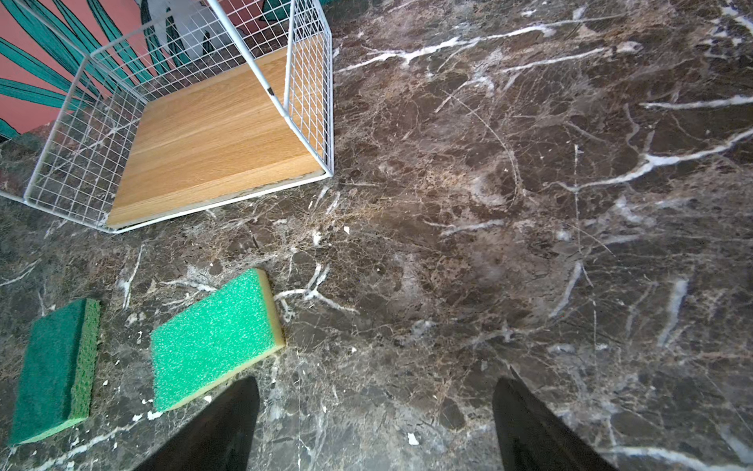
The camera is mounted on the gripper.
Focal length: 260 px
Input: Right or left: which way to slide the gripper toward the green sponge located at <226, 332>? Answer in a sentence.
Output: Measured against the claw, the green sponge located at <226, 332> lies left.
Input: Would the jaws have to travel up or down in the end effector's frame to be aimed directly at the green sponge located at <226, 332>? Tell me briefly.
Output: The gripper should go down.
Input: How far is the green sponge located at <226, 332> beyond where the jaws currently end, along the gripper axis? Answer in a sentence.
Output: The forward distance from the fingertips along the gripper's axis to the green sponge located at <226, 332> is 0.109 m.
